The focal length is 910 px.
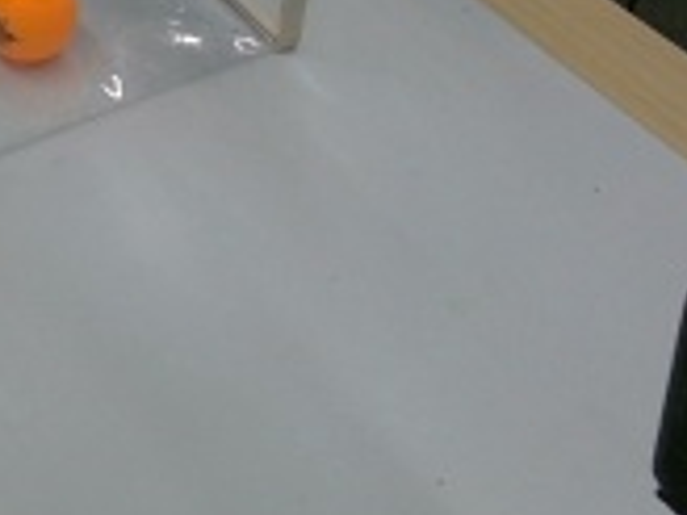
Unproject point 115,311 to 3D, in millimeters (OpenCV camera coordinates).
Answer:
(-76, 18, 295)

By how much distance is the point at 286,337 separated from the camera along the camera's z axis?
307mm

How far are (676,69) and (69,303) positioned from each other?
1.114ft

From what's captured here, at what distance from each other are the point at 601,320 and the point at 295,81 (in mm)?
151

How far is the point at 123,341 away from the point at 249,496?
0.209 feet

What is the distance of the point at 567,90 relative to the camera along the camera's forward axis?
42.8cm

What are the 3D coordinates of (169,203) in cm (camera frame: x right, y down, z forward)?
(-6.4, -2.0, 32.9)

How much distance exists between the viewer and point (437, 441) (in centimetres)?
29.9

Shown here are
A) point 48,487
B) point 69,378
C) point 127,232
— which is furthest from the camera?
point 127,232

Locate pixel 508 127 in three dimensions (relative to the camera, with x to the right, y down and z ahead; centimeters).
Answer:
(6.6, -5.4, 40.2)

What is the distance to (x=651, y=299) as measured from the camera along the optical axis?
361 millimetres

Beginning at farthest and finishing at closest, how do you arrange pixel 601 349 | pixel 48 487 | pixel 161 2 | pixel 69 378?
1. pixel 161 2
2. pixel 601 349
3. pixel 69 378
4. pixel 48 487

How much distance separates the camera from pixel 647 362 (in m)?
0.343

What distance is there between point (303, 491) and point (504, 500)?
6.2cm

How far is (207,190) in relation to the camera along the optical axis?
1.109 ft

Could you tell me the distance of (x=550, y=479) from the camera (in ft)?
0.991

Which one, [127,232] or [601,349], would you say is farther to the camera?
[601,349]

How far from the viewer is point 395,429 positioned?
0.297 meters

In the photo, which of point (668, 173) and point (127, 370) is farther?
point (668, 173)

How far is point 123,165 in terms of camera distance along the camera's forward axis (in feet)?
1.096

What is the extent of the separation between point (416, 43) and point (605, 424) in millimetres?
189

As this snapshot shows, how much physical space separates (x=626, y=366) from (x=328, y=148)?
0.132 metres
